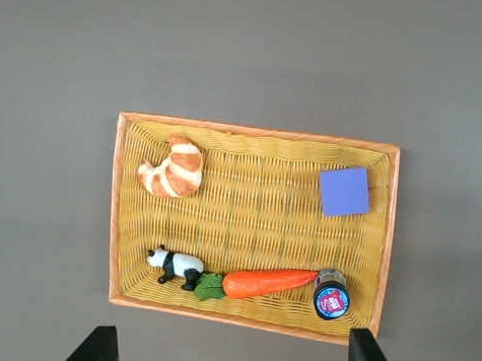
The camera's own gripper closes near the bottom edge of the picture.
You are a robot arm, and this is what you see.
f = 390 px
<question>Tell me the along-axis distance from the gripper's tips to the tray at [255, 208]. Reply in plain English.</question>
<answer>Looking down the gripper's axis, the fingertips are behind the tray at [255, 208] by 0.444 m.</answer>
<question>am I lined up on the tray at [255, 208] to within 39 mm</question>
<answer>Yes.</answer>
